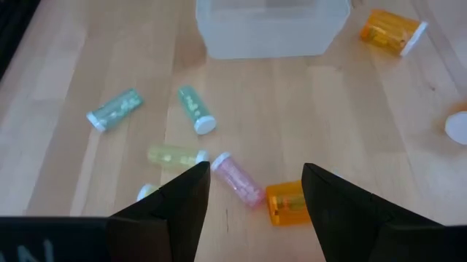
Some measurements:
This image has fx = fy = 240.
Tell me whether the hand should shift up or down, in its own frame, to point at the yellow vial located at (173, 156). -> Down.
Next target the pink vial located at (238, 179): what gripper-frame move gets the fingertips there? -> 0.7cm left, then 7.0cm down, then 11.3cm forward.
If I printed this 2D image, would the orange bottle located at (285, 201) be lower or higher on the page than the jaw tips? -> Lower.
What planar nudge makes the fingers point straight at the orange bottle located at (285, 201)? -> 3.6cm right, then 7.8cm down.
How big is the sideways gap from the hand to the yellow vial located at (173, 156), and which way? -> 7.8cm left.
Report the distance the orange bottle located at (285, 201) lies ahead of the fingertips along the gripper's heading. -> About 8.7cm.
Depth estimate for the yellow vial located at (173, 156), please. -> About 25.4cm.
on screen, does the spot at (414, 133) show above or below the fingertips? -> Above.
